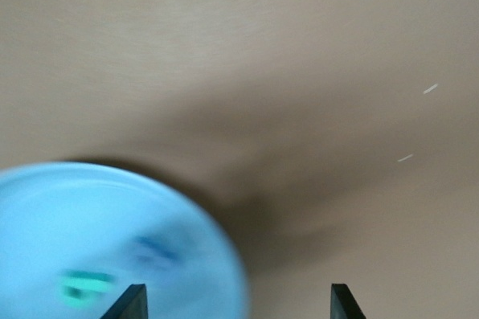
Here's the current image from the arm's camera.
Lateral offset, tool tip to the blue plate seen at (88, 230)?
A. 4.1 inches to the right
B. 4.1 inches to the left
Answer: B.
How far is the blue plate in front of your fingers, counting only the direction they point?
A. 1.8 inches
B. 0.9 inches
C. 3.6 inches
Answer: A.
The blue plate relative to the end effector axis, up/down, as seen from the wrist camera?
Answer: 0.8 inches up
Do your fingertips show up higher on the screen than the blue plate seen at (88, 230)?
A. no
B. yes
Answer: A.
